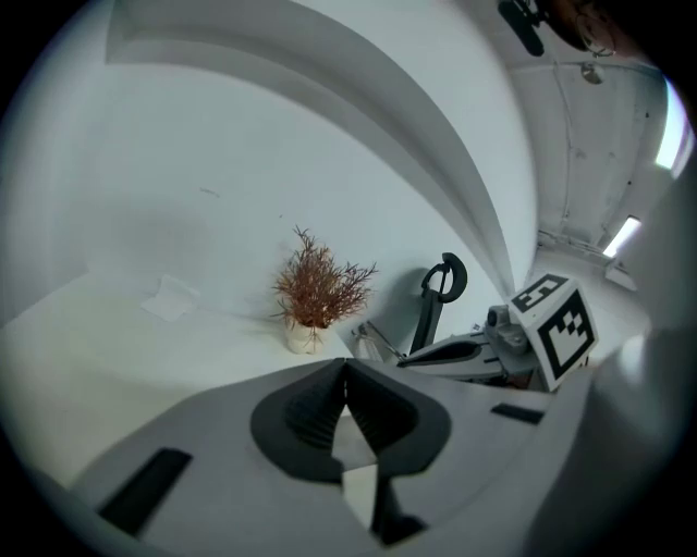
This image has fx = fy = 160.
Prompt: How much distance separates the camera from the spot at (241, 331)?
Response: approx. 34.0 centimeters

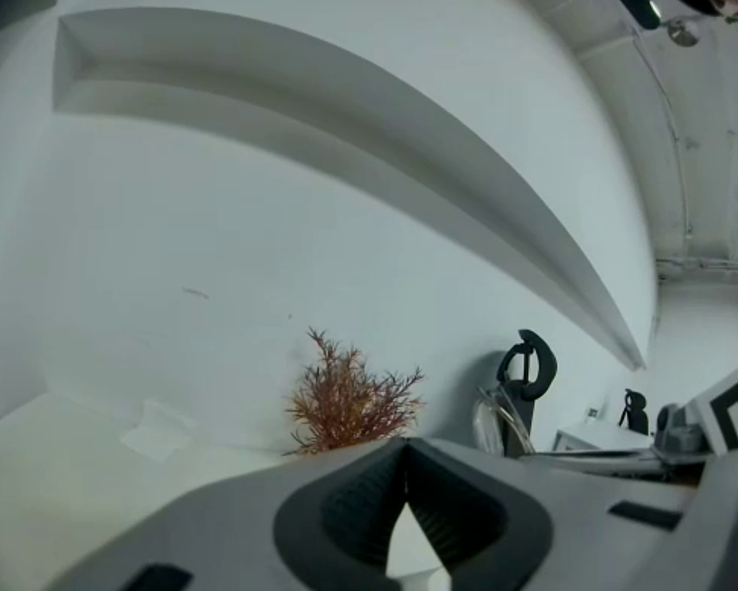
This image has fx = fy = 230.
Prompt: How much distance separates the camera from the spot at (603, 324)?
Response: approx. 104.3 centimeters

